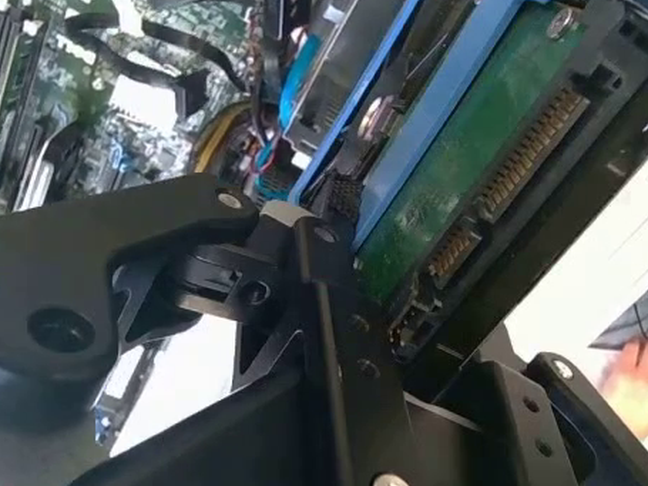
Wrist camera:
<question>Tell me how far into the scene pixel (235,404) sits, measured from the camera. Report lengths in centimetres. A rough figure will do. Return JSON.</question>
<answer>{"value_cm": 8}</answer>
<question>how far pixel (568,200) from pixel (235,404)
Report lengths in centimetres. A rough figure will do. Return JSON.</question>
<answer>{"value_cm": 6}</answer>
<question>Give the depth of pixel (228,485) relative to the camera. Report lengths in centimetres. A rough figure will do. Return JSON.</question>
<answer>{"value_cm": 6}</answer>
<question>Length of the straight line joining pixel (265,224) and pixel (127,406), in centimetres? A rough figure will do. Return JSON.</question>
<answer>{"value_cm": 39}</answer>
